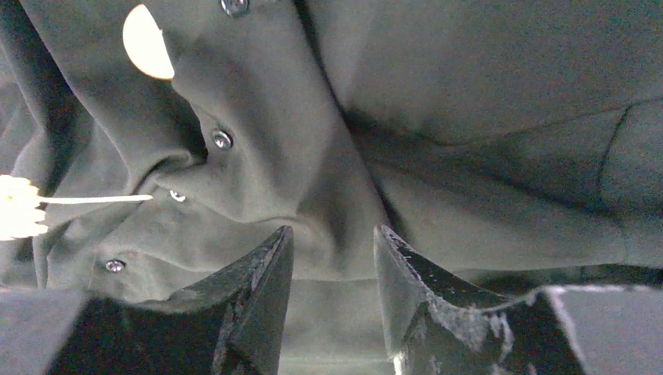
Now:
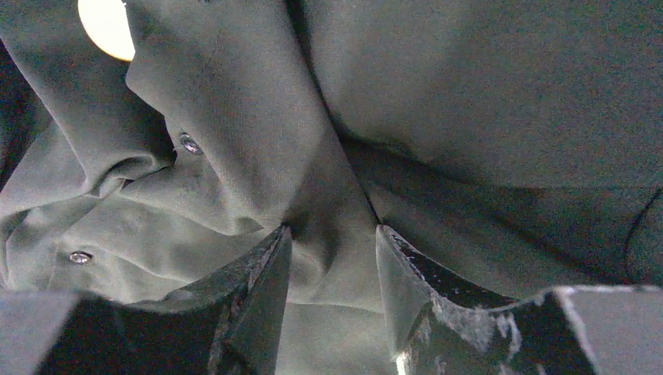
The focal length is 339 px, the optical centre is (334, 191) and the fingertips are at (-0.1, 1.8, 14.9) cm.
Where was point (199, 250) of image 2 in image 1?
[226, 242]
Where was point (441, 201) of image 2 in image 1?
[437, 168]
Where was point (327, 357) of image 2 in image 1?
[352, 330]
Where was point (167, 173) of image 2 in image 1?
[200, 168]
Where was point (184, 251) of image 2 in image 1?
[213, 244]
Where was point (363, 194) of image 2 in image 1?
[369, 176]
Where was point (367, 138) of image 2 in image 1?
[372, 120]
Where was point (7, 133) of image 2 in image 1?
[55, 151]
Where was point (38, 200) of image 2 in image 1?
[78, 212]
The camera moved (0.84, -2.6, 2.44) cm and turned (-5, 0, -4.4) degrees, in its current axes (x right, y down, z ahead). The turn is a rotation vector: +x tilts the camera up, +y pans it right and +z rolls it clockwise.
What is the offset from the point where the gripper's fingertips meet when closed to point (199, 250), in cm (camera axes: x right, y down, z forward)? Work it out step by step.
Same point in image 1: (226, 242)
Lens distortion: small
Without the rotation = (226, 242) rotated by (5, 0, 4.4) degrees = (224, 204)
Parallax in y = 204 - 250 = -46 px
Pixels from centre = 204 - 191 = 13 px
Depth = (focal length * move down - pixels from centre * move ahead) / parallax = (339 * (-2.6) - 13 * 2.44) / (-46) = (-881.4 - 31.72) / (-46) = -913.12 / (-46) = 19.9 cm
Right of the camera = (x - centre x) * depth / focal length = (199 - 334) * 19.9 / 339 = -7.9 cm
Down from the camera = (y - centre y) * depth / focal length = (250 - 191) * 19.9 / 339 = 3.5 cm
Offset = (right, down, depth) - fingertips = (-7.9, 3.5, 19.9) - (-0.1, 1.8, 14.9) = (-7.8, 1.7, 5.0) cm
Between the fingers? no
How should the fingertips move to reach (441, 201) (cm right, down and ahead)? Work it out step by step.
Same point in image 1: (437, 168)
Lens distortion: small
Without the rotation = (437, 168) rotated by (5, 0, 4.4) degrees = (441, 146)
Parallax in y = 146 - 201 = -55 px
Pixels from centre = 146 - 191 = -45 px
Depth = (focal length * move down - pixels from centre * move ahead) / parallax = (339 * (-2.6) - (-45) * 2.44) / (-55) = (-881.4 - (-109.8)) / (-55) = -771.6 / (-55) = 14.0 cm
Right of the camera = (x - centre x) * depth / focal length = (441 - 334) * 14.0 / 339 = 4.4 cm
Down from the camera = (y - centre y) * depth / focal length = (201 - 191) * 14.0 / 339 = 0.4 cm
Offset = (right, down, depth) - fingertips = (4.4, 0.4, 14.0) - (-0.1, 1.8, 14.9) = (4.5, -1.4, -0.9) cm
Between the fingers? maybe
